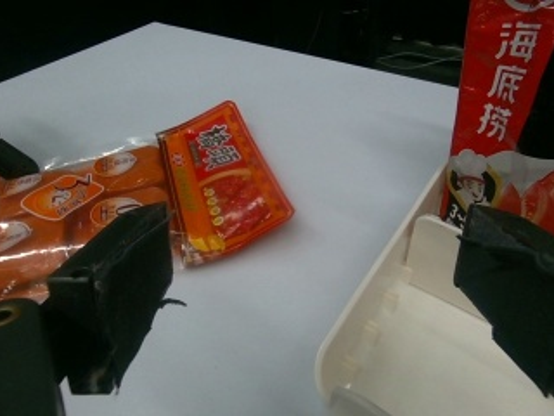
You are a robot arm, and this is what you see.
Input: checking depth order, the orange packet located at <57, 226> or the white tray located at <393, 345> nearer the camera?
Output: The white tray.
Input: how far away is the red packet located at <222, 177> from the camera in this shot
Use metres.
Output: 0.300 m.
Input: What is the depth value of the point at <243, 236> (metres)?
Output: 0.261 m.
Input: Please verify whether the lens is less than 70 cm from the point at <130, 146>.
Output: Yes.
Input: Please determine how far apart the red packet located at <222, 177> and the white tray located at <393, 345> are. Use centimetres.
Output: 17.3 cm.
